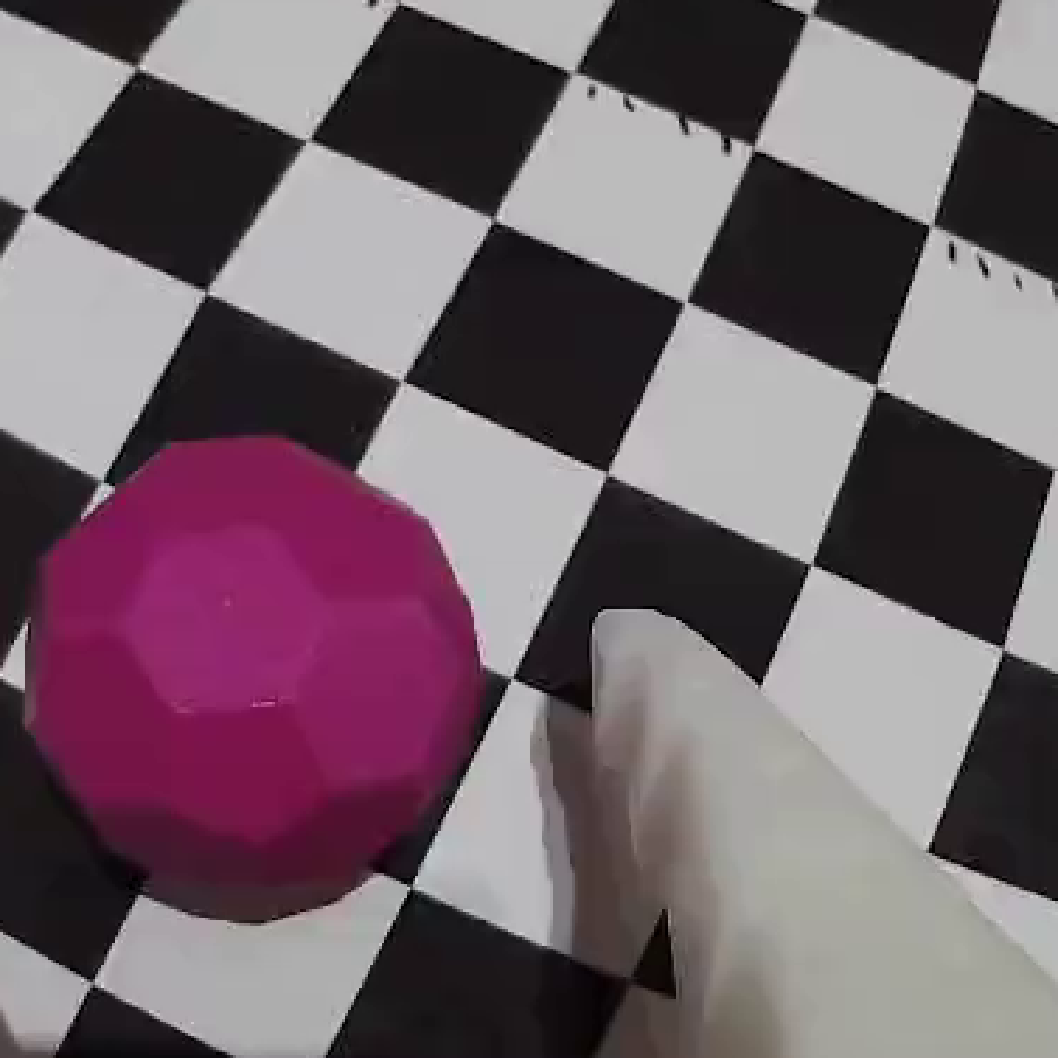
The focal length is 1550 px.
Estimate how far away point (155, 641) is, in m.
0.097
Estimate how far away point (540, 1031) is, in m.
0.116
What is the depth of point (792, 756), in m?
0.094
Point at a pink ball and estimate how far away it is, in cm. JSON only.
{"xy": [259, 672], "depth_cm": 9.7}
